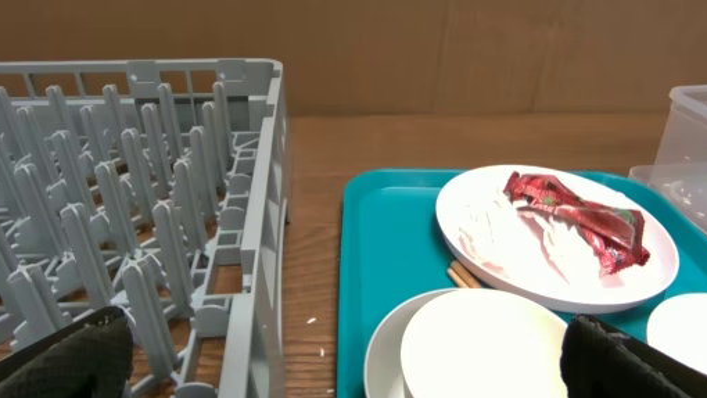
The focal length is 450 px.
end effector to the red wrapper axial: 21.5cm
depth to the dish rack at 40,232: 32.3cm
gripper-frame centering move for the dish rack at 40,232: 22.3cm left, 10.8cm down
